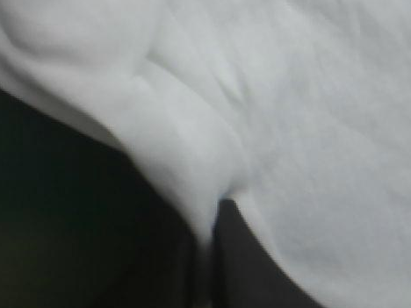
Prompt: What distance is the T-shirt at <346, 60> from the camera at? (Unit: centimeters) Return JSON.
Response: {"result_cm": 11.4}

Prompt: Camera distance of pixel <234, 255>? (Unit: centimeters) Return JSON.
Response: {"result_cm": 8.9}

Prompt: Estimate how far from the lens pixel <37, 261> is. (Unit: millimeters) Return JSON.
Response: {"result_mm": 118}

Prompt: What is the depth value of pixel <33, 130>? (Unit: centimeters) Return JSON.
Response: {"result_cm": 11.0}

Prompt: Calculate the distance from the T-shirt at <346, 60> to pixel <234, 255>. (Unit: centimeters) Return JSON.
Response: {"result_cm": 6.1}

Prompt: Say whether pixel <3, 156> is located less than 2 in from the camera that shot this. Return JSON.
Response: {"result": false}

